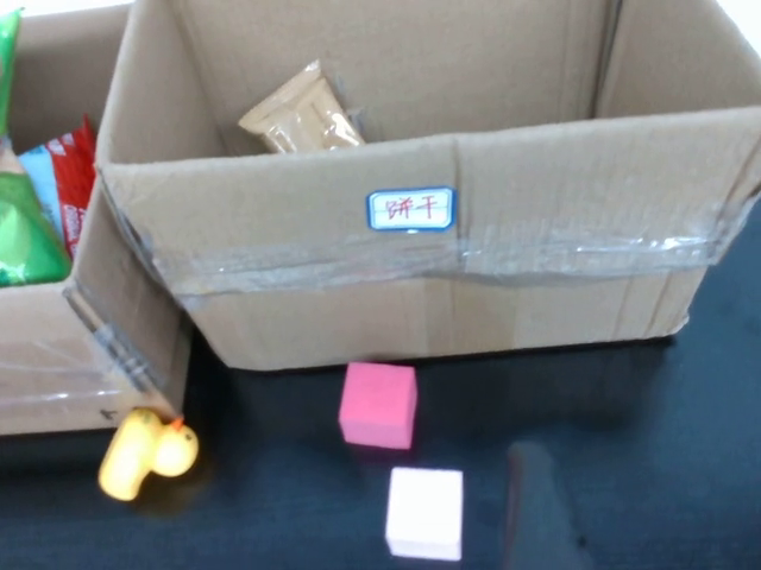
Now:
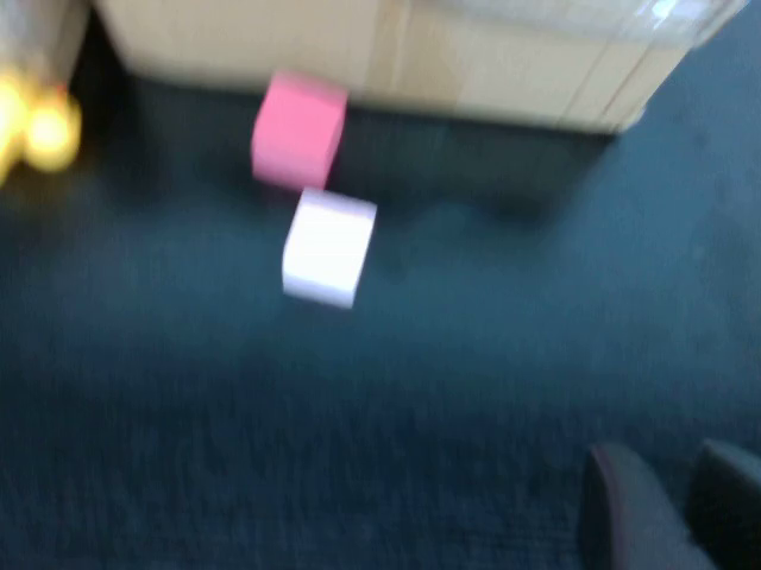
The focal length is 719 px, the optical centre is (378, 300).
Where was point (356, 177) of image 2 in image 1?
[437, 428]
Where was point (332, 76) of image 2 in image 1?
[398, 345]
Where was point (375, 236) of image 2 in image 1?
[466, 483]
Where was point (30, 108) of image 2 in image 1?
[155, 436]
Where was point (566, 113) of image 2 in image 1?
[616, 330]
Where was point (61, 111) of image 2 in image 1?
[179, 428]
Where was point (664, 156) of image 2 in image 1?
[722, 347]
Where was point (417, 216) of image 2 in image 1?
[501, 454]
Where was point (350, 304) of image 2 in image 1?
[457, 557]
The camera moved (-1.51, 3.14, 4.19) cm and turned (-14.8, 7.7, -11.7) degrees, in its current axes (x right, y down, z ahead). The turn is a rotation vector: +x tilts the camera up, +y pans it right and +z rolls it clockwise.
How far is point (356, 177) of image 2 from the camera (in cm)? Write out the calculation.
In image 1: (437, 428)
Lens distortion: small
Corrected for the turn = (437, 428) rotated by (14.8, -7.7, 11.7) degrees = (332, 241)
Shift in y = 241 − 177 = 64 px
Pixels from centre = 241 − 300 = -59 px
Depth = (focal length × move down − pixels from centre × move ahead) ÷ shift = (719 × 3.14 − (-59) × 4.19) ÷ 64 = (2257.66 − (-247.21)) ÷ 64 = 2504.87 ÷ 64 = 39.1 cm
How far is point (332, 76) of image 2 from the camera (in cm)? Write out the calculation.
In image 1: (398, 345)
Lens distortion: small
Corrected for the turn = (398, 345) rotated by (14.8, -7.7, 11.7) degrees = (310, 151)
Shift in y = 151 − 76 = 75 px
Pixels from centre = 151 − 300 = -149 px
Depth = (focal length × move down − pixels from centre × move ahead) ÷ shift = (719 × 3.14 − (-149) × 4.19) ÷ 75 = (2257.66 − (-624.31)) ÷ 75 = 2881.97 ÷ 75 = 38.4 cm
